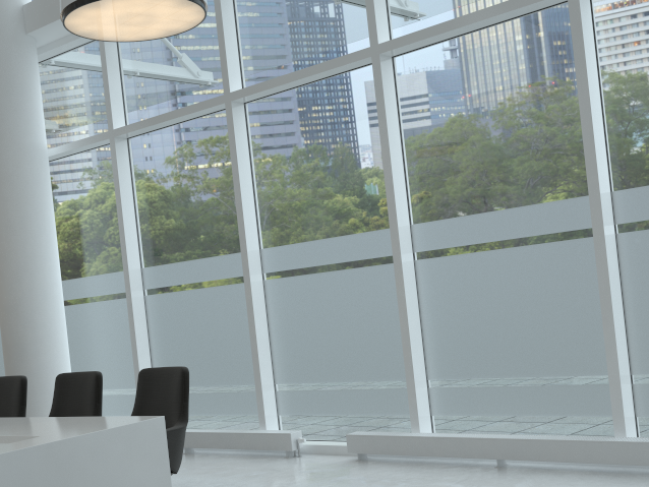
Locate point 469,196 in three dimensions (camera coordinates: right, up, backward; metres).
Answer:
(1.07, 0.34, -6.80)

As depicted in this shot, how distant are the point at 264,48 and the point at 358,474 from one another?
149 inches

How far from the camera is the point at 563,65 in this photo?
6.34 meters

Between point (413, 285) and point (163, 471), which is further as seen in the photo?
point (413, 285)

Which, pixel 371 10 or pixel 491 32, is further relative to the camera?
pixel 371 10

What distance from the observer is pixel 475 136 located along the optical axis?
22.2ft

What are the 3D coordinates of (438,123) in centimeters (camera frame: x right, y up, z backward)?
(86, 90, -696)

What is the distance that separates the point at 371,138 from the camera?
24.1 ft

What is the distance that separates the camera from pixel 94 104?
9.39 meters

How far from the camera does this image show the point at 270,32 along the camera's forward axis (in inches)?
314

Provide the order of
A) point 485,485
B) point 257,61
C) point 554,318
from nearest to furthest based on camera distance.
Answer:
point 485,485, point 554,318, point 257,61

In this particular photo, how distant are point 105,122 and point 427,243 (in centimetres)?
400

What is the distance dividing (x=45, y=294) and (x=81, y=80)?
2.31m

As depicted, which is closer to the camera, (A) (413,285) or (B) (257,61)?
(A) (413,285)

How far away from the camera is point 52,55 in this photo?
9703mm

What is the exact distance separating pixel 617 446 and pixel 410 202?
243 centimetres

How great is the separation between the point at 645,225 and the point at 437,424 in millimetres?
2176

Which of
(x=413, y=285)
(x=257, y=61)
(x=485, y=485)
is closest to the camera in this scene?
(x=485, y=485)

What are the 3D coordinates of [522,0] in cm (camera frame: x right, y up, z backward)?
(133, 164, -634)

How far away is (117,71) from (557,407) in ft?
17.9

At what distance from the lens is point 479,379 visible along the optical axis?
6.77m

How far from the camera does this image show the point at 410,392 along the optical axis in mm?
6952

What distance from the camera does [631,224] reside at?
6052 millimetres
